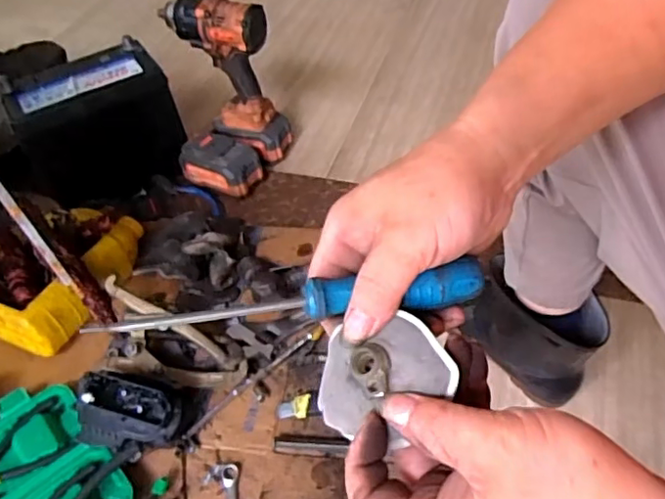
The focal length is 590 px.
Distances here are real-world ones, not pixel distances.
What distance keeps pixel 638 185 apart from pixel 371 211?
196mm

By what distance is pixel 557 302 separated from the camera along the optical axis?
60.2cm

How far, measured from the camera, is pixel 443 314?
310 mm

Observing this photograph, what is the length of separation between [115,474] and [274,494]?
18.5 centimetres

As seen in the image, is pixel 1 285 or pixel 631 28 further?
pixel 1 285

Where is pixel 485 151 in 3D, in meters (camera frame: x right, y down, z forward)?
(0.074, -0.048, 0.280)

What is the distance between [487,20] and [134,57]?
2.606 ft

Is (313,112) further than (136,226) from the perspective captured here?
Yes

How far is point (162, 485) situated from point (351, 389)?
487mm

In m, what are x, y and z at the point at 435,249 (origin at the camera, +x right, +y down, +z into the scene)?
(0.048, 0.000, 0.270)

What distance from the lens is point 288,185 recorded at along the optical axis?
1.039 metres

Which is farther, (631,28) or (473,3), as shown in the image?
(473,3)

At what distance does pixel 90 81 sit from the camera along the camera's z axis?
93.3cm

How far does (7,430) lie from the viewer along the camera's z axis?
753 millimetres

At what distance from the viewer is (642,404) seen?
69.7cm

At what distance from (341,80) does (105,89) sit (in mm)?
503

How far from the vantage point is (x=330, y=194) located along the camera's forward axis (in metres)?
1.005

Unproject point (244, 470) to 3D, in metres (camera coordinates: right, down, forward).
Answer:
(-0.102, 0.258, 0.693)

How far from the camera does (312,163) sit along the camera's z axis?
1.061 meters

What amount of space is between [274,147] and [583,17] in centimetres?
78.8

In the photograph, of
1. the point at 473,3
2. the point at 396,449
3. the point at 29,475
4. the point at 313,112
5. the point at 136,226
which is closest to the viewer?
the point at 396,449

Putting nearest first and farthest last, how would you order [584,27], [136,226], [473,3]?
[584,27]
[136,226]
[473,3]

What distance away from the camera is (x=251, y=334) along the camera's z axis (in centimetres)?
79.9
